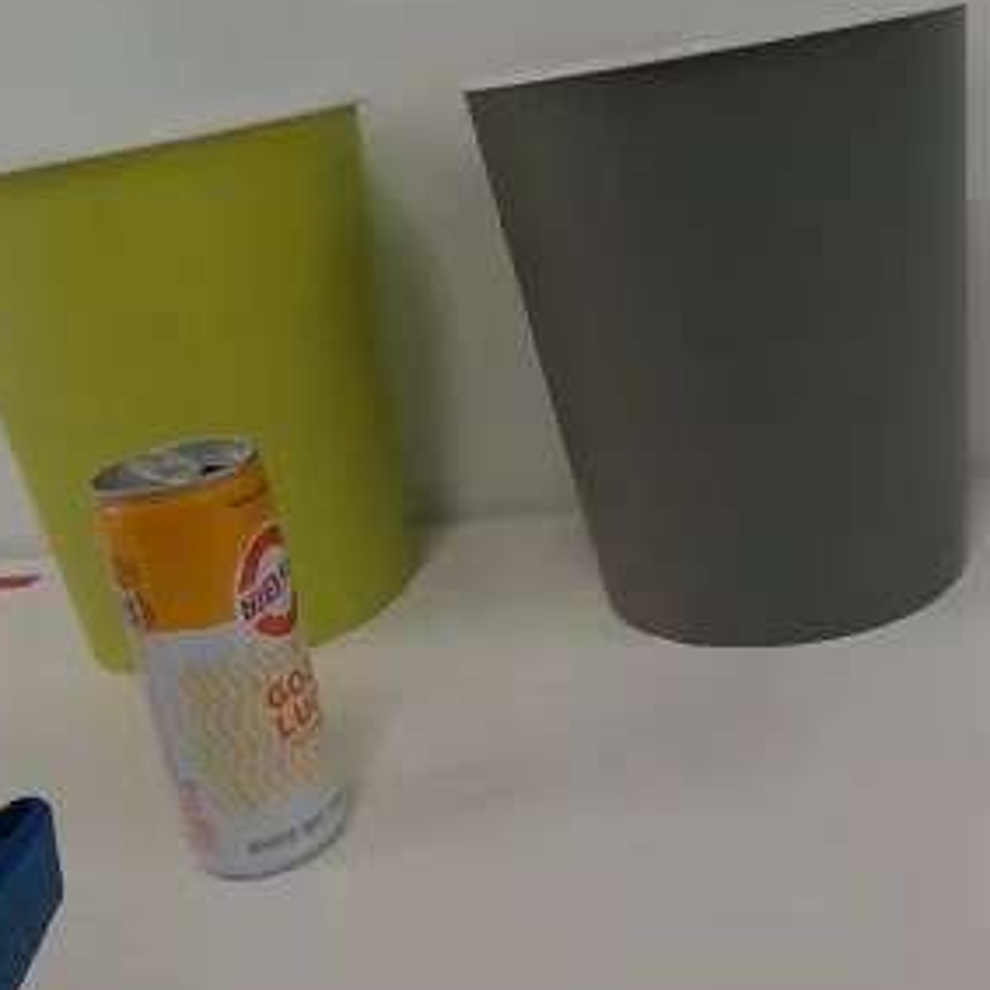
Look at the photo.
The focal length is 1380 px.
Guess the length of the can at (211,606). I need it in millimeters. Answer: 140 millimeters.
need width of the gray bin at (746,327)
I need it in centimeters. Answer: 16.3 centimeters.
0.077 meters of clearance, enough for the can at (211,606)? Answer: Yes.
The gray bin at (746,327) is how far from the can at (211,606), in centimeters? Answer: 20.8 centimeters.
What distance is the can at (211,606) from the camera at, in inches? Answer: 16.2 inches.
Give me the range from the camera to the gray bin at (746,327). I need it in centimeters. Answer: 49.0 centimeters.
